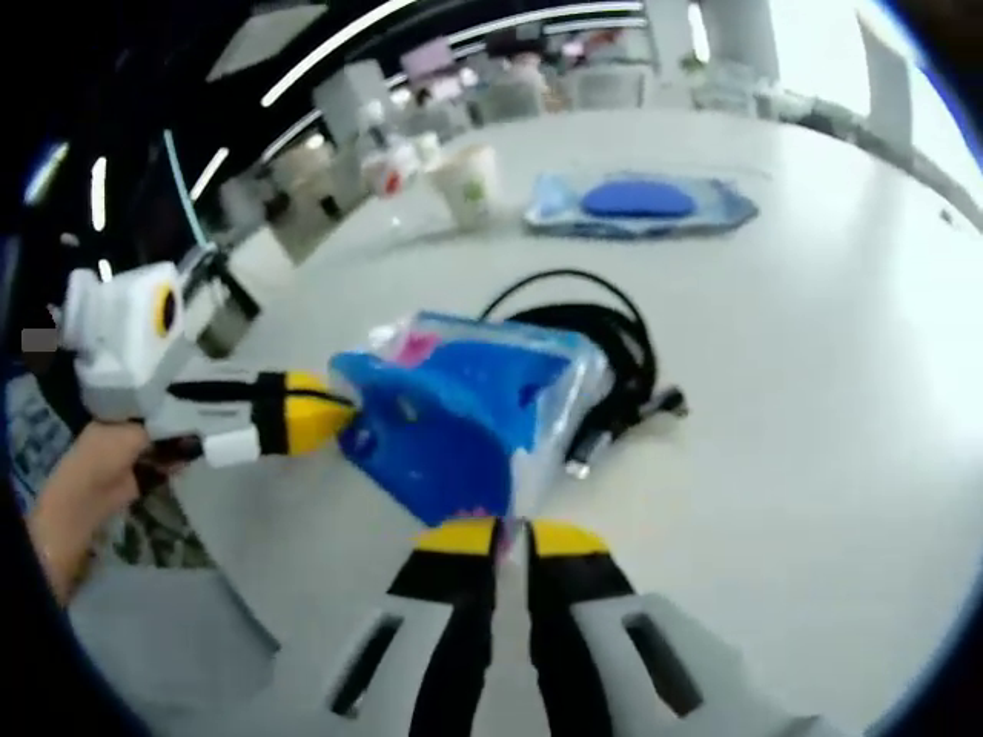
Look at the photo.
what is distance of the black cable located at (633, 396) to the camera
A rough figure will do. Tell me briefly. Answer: Roughly 14 cm from the viewpoint.
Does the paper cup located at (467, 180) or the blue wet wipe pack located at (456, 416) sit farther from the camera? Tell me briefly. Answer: My answer is the paper cup.
